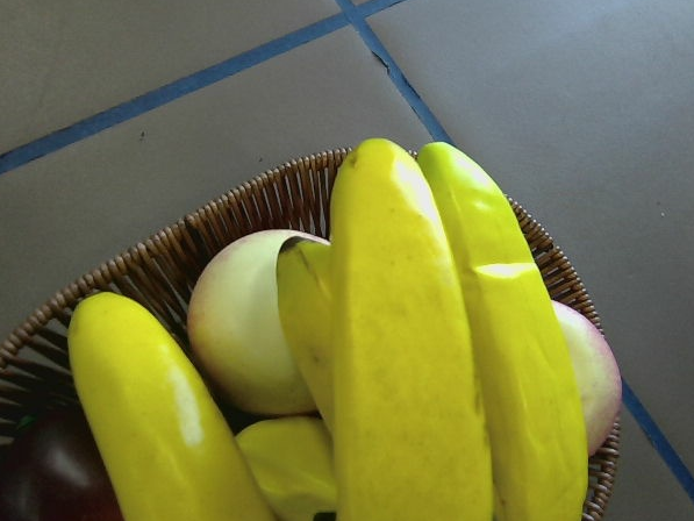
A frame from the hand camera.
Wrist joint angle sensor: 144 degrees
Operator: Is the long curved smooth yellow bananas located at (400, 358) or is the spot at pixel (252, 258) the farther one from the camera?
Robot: spot at pixel (252, 258)
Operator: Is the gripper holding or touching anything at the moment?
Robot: I can't see the gripper's fingers clearly in this view, so I can't tell that it's holding or touching anything.
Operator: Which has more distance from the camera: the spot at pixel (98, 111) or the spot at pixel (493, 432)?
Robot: spot at pixel (98, 111)
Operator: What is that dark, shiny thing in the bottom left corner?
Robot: It's a rounded, glossy, very dark reddish object, possibly a fruit, sitting in the shadow.
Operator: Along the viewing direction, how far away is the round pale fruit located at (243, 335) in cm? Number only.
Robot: 20.4
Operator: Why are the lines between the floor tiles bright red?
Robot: The lines between the floor tiles are actually blue, not red.
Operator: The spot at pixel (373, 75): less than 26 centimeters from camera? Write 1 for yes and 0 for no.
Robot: 0
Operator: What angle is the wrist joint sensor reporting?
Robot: The wrist joint sensor reports 144 degrees.
